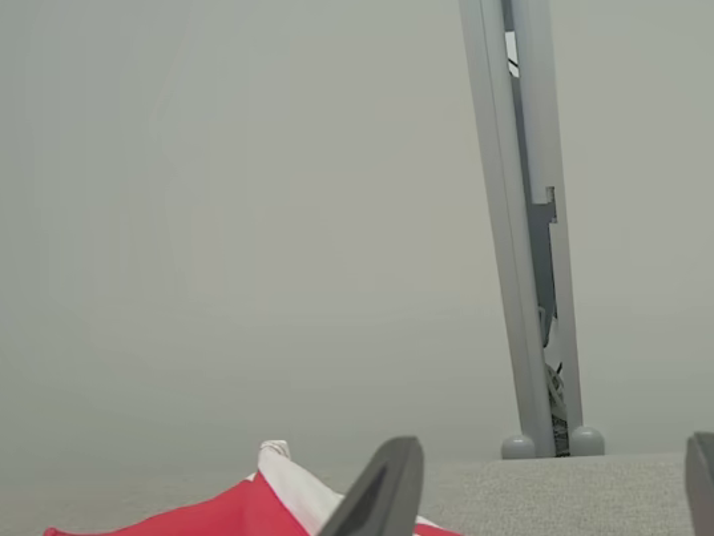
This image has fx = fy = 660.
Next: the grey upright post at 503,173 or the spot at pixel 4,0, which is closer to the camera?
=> grey upright post at 503,173
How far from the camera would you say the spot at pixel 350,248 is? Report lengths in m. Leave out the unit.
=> 0.699
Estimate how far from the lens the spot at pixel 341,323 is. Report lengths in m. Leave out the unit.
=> 0.725
